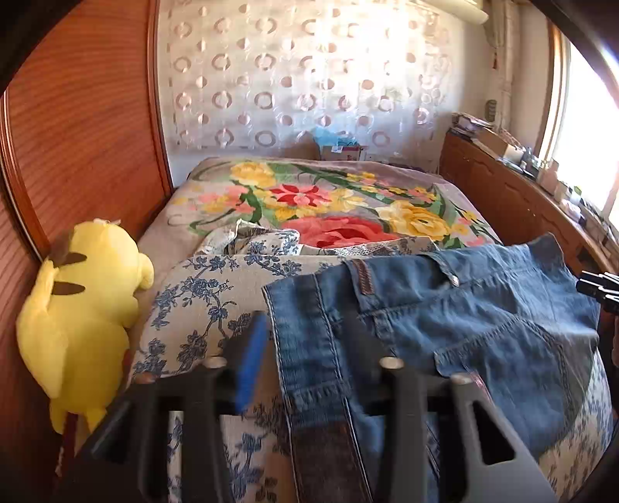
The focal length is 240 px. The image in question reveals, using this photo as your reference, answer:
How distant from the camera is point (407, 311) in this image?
0.167 meters

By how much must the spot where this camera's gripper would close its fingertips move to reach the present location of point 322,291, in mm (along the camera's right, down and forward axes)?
(14, -13, 42)

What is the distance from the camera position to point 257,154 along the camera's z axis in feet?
5.559

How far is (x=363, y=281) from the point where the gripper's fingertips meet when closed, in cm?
6.6

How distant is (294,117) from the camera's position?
1520 millimetres

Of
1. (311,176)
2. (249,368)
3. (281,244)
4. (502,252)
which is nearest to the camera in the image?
(249,368)

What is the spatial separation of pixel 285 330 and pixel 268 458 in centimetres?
9.2

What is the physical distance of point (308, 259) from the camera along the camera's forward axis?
24.8 cm

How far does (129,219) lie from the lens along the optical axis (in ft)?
2.086

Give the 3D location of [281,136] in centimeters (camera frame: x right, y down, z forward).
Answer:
(-16.4, -92.7, 161.0)

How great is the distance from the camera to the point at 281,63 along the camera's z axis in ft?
4.008

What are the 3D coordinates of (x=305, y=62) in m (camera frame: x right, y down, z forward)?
(0.017, -1.367, 1.226)

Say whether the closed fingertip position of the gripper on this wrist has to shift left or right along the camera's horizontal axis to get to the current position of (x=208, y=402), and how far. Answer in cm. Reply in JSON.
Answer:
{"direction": "left", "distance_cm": 2.8}

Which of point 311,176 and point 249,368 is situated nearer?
point 249,368

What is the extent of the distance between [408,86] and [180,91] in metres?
1.693

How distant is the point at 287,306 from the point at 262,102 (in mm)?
1728

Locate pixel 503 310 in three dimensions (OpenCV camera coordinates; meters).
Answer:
(0.197, 0.049, 0.171)

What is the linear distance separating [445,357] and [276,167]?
1.034m

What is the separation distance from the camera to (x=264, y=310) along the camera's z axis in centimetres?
20.1

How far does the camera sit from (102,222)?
0.333 meters

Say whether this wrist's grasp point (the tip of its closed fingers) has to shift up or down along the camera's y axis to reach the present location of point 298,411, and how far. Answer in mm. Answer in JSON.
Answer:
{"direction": "down", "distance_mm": 58}

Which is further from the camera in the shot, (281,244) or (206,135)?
(206,135)

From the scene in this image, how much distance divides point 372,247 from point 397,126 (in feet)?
4.854

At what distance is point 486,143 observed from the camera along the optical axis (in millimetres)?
1200

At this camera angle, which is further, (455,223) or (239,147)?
(239,147)

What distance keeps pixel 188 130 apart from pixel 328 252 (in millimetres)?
1641

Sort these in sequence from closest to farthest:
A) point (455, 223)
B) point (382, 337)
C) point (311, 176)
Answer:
point (382, 337) < point (455, 223) < point (311, 176)
